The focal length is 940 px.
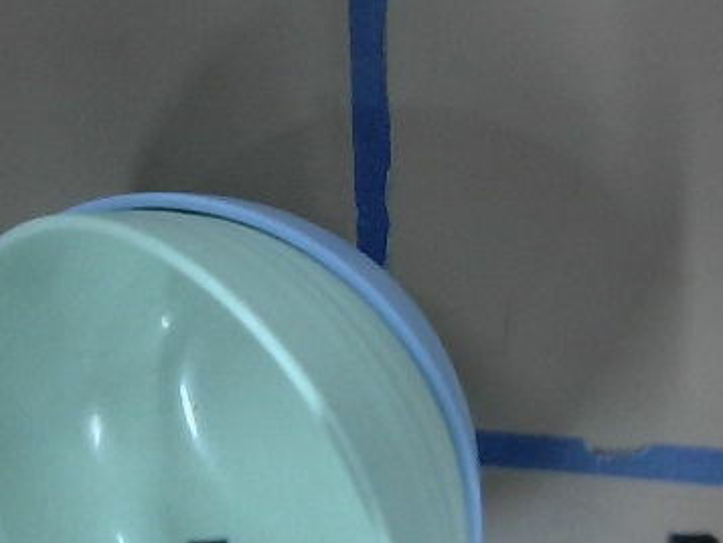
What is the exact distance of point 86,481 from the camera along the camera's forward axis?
0.260 meters

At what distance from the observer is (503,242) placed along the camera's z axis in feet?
0.776

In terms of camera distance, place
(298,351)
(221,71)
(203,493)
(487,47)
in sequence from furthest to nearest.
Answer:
(203,493) > (221,71) > (487,47) > (298,351)

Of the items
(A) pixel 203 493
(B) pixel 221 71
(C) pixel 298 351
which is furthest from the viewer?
(A) pixel 203 493

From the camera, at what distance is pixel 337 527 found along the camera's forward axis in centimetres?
25.8

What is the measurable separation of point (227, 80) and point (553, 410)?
12.1 centimetres

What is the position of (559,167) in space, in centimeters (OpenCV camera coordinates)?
(4.8, -2.5, 22.8)

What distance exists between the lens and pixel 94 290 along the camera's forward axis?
0.238 m

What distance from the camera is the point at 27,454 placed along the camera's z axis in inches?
9.75

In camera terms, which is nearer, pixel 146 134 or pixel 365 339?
pixel 365 339

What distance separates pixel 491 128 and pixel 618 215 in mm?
37

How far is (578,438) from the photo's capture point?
243 millimetres

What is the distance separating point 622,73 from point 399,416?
98 mm

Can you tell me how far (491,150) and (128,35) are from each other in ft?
0.337

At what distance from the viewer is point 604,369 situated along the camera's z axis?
0.237 meters

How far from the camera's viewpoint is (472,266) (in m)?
0.240

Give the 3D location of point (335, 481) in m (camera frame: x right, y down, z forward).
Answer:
(-0.007, 0.057, 0.257)

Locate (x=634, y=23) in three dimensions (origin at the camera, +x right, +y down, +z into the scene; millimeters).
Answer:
(63, -57, 215)

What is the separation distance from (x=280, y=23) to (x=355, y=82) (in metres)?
0.025

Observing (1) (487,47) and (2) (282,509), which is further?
(2) (282,509)

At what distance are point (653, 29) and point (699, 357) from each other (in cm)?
8.0

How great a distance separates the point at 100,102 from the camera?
10.23 inches

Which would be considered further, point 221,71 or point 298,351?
point 221,71
